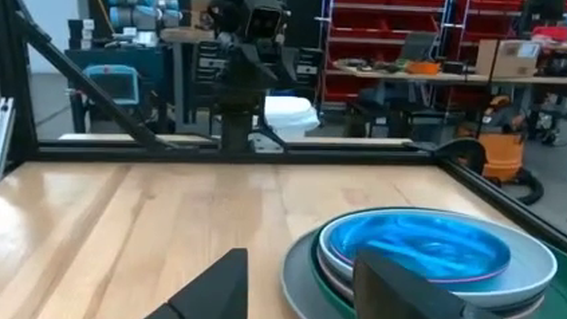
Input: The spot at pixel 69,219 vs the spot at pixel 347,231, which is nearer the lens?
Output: The spot at pixel 347,231.
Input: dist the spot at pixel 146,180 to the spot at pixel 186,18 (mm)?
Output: Approximately 2700 mm.
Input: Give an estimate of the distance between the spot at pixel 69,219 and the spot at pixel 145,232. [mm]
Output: Approximately 105 mm.
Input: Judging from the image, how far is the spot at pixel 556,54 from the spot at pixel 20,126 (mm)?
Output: Approximately 4204 mm.
